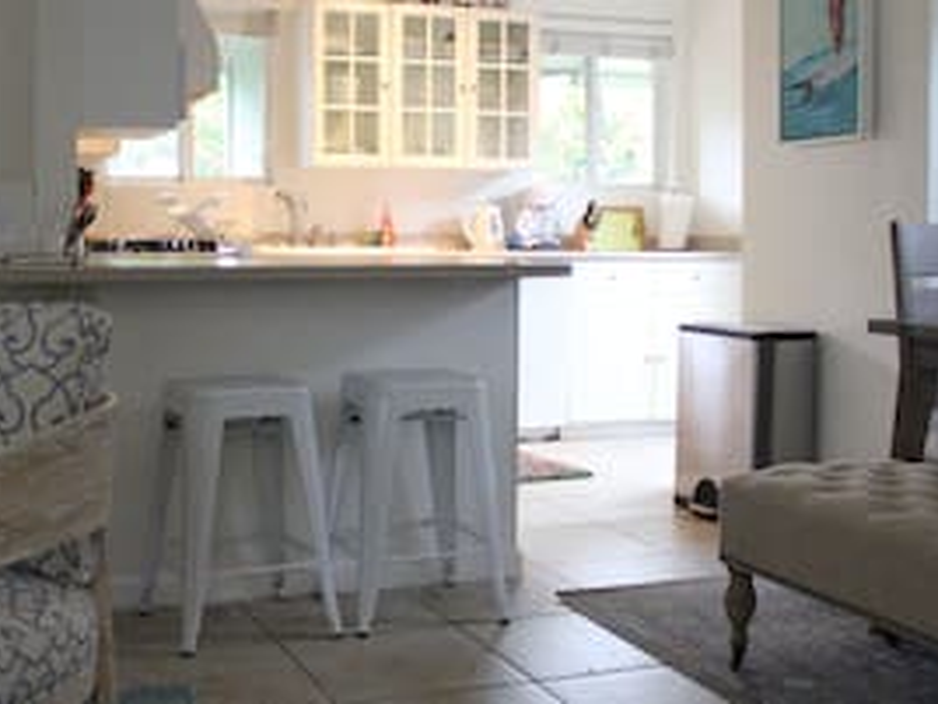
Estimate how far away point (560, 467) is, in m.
5.719
